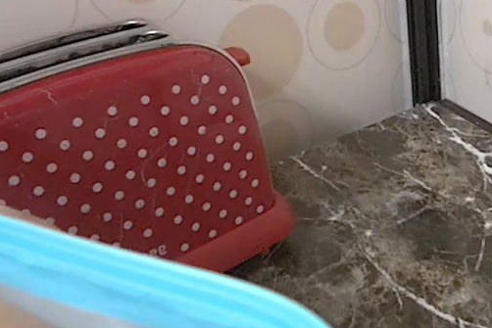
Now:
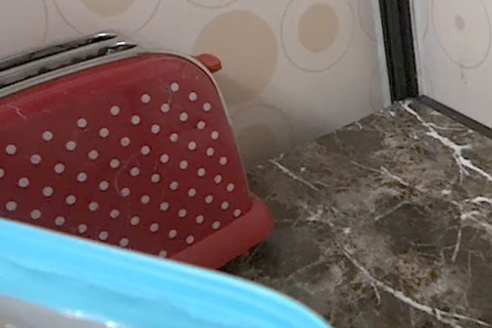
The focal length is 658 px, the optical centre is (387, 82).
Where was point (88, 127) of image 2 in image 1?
[118, 116]
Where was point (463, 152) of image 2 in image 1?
[487, 159]
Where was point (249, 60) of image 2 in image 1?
[274, 55]
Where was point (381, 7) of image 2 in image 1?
[408, 8]
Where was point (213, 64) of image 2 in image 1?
[242, 57]
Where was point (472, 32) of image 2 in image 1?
out of view
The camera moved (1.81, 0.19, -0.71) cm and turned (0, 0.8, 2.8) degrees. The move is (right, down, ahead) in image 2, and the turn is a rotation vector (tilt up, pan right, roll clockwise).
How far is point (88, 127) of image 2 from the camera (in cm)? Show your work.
Match in image 1: (118, 116)
Lens distortion: small
With the camera's turn undone = (118, 116) rotated by (0, -0.8, -2.8) degrees = (109, 130)
Disparity in x = 109 - 88 = 21 px
Pixels from centre = 109 - 387 = -278 px
Depth = (focal length · move right - pixels from centre · move ahead) / disparity = (658 · 1.81 - (-278) · (-0.71)) / 21 = (1190.98 - 197.38) / 21 = 993.6 / 21 = 47.3 cm
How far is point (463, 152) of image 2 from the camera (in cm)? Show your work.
Match in image 1: (487, 159)
Lens distortion: small, but non-square pixels can throw off triangulation
Depth ≈ 70.5 cm
